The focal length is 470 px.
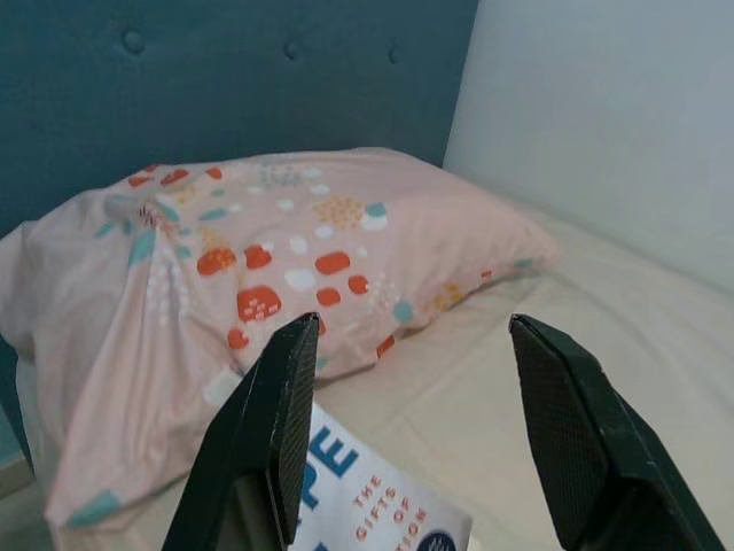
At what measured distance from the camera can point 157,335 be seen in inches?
14.59

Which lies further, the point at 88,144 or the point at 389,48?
the point at 389,48

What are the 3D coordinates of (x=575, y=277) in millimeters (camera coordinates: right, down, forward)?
(325, 11, 728)

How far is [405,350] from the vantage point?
0.549 meters

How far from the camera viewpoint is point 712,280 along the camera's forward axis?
776mm

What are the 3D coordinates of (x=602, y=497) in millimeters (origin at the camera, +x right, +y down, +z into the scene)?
(35, 34, 69)

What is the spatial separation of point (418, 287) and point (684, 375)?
34.9 centimetres

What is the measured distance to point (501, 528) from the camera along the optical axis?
0.379 metres

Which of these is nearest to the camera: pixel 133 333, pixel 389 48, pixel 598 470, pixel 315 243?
pixel 598 470

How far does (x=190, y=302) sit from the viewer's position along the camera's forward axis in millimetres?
383

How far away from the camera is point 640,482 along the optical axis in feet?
0.213

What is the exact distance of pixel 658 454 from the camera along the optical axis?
0.223 ft

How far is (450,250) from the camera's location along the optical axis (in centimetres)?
56.5

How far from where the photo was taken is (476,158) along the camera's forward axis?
99.6 cm

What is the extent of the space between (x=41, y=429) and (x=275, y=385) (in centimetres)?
48.7

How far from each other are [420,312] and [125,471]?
32.5 centimetres

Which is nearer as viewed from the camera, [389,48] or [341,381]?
[341,381]

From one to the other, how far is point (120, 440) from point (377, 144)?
2.196ft

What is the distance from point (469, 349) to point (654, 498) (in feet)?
1.673

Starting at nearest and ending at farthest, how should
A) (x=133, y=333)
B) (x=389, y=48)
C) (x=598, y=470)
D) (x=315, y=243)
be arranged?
(x=598, y=470)
(x=133, y=333)
(x=315, y=243)
(x=389, y=48)

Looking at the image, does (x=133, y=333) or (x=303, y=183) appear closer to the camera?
(x=133, y=333)

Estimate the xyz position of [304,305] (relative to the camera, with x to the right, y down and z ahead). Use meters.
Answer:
(-0.059, 0.034, 0.439)

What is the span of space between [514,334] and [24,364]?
1.880ft
